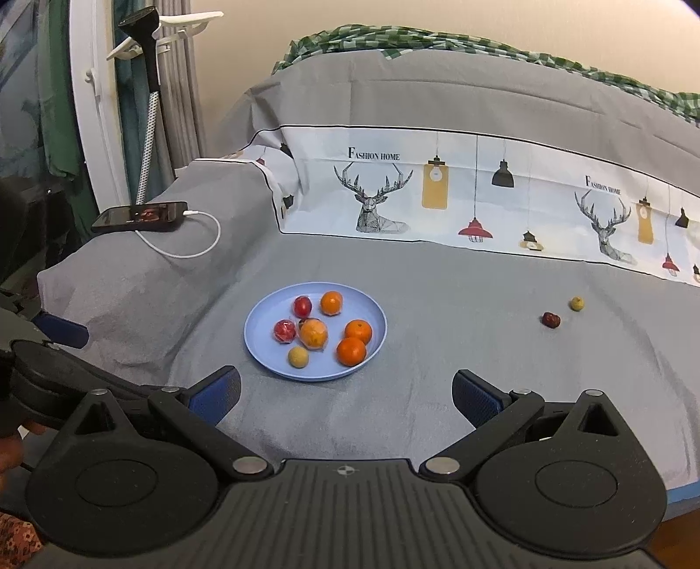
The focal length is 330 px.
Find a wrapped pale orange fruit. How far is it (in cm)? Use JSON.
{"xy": [313, 334], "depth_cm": 43.1}
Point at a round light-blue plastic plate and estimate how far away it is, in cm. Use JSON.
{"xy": [263, 346], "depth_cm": 44.5}
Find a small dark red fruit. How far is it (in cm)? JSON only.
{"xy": [551, 320], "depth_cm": 45.7}
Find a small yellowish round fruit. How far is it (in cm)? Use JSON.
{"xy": [299, 357], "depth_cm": 41.2}
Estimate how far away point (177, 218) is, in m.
0.430
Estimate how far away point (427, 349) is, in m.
0.444
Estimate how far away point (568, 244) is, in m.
0.653
